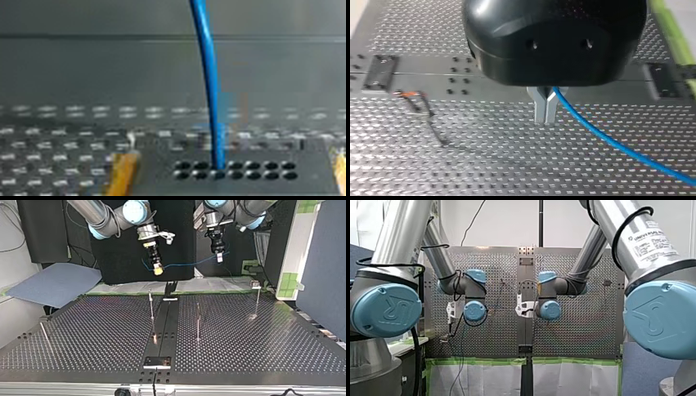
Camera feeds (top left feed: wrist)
[request] Need depth of point x=8, y=119 from the camera. I need it in millimetres. Digits only.
[reply] 448
[request] How far is point x=175, y=131 located from point x=329, y=56, in millimetres? Digits only.
[reply] 124
[request] Range to point x=162, y=21, in millimetres? Digits only.
[reply] 413
[request] What depth does the camera see point x=314, y=137 at, in millimetres? Digits only.
[reply] 413
[request] Give an estimate of the distance between point x=8, y=119 and point x=324, y=52. I need it in millimetres. Digits only.
[reply] 238
[request] Measure the straight-line distance from point x=162, y=21 to point x=314, y=137. I need it in millimetres. Digits only.
[reply] 138
[request] Would you say point x=329, y=56 sits under 200 mm away from the camera? True or false?
[reply] false
